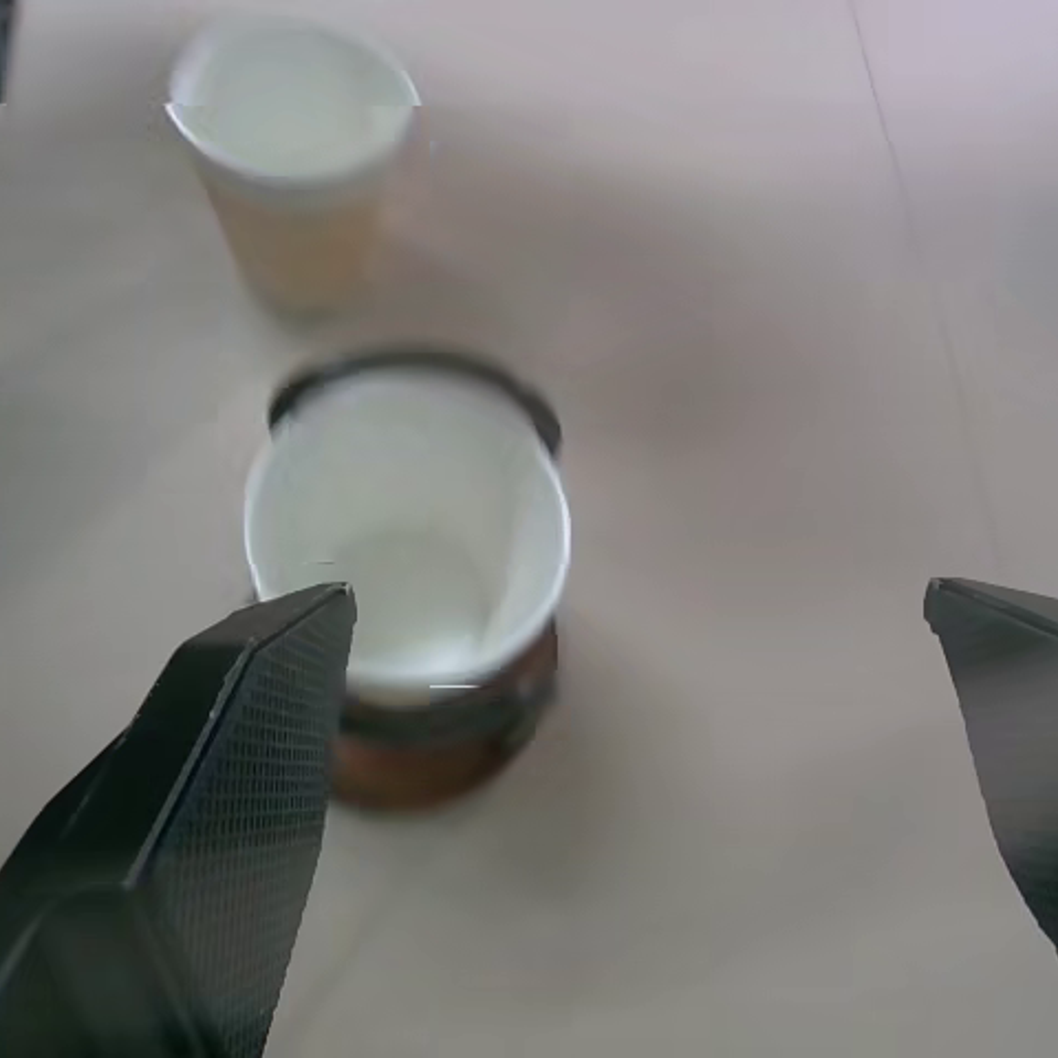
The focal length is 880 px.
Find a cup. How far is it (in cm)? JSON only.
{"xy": [294, 111], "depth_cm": 29.1}
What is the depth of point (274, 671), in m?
0.08
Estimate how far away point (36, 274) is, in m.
0.31
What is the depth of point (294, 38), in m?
0.28
